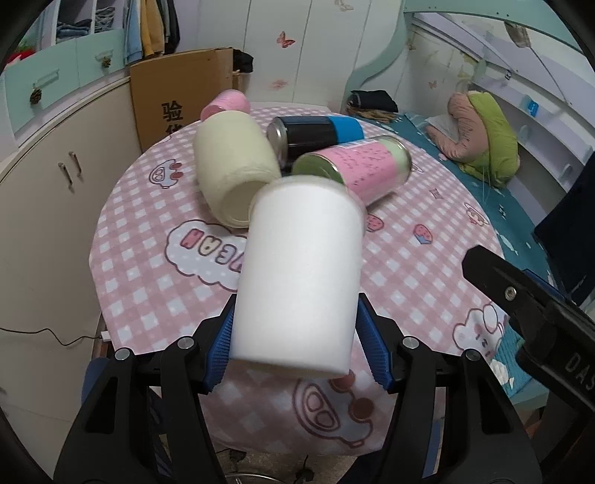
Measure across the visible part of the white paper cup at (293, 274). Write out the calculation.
Physical size ≈ 5.5 cm
Edge pixels: (242, 268), (359, 283)
Size in pixels = √((359 − 242)² + (283 − 268)²) = 118 px
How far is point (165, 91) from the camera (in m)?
0.709
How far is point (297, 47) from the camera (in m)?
1.144
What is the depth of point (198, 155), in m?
0.184
